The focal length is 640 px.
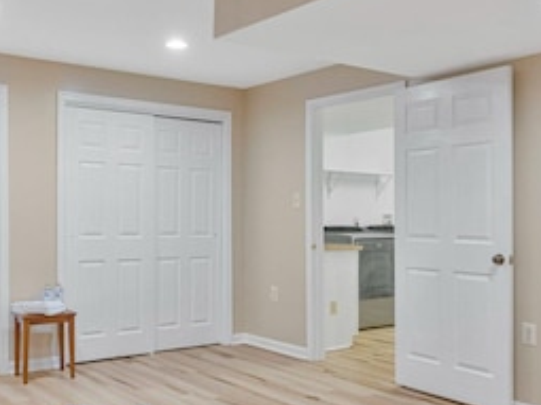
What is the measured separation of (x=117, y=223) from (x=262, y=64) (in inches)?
69.2

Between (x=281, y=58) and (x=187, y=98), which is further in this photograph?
(x=187, y=98)

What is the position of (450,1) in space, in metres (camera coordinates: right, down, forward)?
(0.80, -0.90, 2.94)

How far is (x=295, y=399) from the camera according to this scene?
413 centimetres

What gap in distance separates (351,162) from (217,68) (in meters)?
3.19

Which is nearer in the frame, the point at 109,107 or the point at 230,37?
the point at 230,37

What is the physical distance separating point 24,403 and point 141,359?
1397 mm

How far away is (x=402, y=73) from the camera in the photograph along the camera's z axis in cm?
438

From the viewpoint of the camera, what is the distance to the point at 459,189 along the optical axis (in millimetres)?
4166

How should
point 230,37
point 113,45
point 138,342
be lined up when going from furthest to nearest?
point 138,342, point 113,45, point 230,37

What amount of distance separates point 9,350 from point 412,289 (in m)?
2.99

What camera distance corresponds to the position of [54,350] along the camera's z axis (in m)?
4.87

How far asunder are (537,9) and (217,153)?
3.41 meters

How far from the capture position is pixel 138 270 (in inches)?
213

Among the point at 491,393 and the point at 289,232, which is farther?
the point at 289,232

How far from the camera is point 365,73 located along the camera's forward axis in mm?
4907

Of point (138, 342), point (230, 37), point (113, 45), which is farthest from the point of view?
point (138, 342)

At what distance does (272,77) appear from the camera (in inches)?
220

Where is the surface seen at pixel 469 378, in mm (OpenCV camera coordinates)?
(1252, 1115, 4039)

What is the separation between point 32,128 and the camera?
15.9ft

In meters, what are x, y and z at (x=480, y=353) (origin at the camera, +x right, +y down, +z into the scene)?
(1.30, 0.94, 3.99)

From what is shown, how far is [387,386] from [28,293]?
9.01 ft

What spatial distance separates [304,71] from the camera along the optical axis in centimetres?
538
